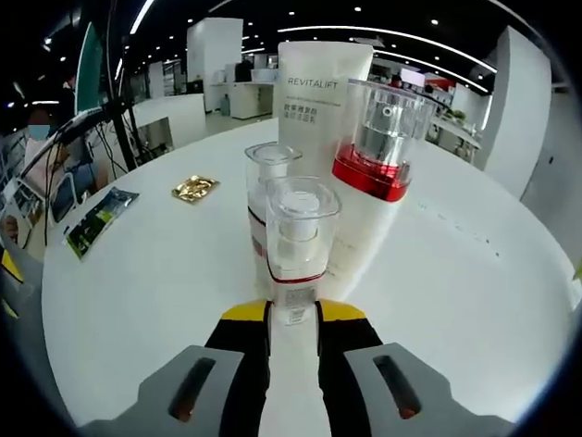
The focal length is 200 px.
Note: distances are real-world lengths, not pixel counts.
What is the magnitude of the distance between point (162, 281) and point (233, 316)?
13.0cm

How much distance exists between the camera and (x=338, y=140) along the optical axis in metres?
0.098

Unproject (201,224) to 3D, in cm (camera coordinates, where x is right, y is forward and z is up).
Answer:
(-11.2, 22.7, -0.8)

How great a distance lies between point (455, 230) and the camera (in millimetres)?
237

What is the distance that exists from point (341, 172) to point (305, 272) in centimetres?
5.0

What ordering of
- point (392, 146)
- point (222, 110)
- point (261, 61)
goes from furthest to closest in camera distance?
point (261, 61), point (222, 110), point (392, 146)

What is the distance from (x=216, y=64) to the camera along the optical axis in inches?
116.28

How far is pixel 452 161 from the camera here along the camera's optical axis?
499 millimetres

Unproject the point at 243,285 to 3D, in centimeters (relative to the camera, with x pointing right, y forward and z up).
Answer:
(-4.4, 17.2, -6.3)

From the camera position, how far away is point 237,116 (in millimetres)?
3199

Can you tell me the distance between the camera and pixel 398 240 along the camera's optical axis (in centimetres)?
22.2

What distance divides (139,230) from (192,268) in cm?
11.7

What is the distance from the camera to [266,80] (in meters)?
2.612

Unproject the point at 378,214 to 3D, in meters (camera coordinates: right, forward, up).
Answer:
(0.041, 0.084, 0.002)

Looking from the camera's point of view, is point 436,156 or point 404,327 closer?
point 404,327

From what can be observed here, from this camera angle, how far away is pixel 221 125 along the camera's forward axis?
2954 mm

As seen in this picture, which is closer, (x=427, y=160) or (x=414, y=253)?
(x=414, y=253)

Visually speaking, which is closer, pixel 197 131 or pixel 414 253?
pixel 414 253

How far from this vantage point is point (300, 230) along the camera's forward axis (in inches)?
3.13

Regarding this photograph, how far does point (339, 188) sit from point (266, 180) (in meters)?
0.040

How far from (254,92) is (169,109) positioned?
2.136 metres

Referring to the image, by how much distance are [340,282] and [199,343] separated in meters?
0.125

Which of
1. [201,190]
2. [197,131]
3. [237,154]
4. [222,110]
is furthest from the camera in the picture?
[222,110]
